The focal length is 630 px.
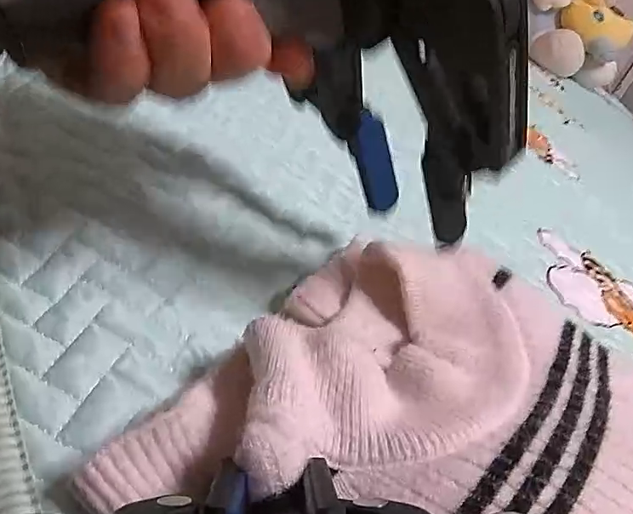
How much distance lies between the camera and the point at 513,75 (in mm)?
192

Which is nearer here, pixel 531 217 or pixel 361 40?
pixel 361 40

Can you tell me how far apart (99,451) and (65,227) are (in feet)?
0.33

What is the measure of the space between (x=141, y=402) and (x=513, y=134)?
15.1 cm

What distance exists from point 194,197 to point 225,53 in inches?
4.76

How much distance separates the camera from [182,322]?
0.726ft

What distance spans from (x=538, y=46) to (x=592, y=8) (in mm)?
174

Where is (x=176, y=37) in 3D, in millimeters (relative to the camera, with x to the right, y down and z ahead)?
(-37, -59, 160)

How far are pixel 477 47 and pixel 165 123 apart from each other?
0.19 metres

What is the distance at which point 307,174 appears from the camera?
14.54 inches

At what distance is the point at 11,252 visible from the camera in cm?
20.6

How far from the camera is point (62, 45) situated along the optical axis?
0.15 metres

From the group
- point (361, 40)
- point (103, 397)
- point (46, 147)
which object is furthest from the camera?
point (46, 147)

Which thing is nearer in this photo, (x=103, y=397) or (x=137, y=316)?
(x=103, y=397)

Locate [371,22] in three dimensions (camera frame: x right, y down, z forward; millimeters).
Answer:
(19, -79, 203)

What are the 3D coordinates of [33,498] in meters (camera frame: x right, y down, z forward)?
(-0.074, 0.062, 0.144)

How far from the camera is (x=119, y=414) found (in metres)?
0.18

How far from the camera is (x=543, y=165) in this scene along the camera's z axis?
2.213ft

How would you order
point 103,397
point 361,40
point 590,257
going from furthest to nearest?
1. point 590,257
2. point 361,40
3. point 103,397

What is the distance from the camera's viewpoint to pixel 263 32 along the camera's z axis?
180mm

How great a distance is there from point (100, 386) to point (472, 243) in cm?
29.4

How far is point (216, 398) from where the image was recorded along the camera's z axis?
0.17 metres

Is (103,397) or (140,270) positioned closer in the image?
(103,397)
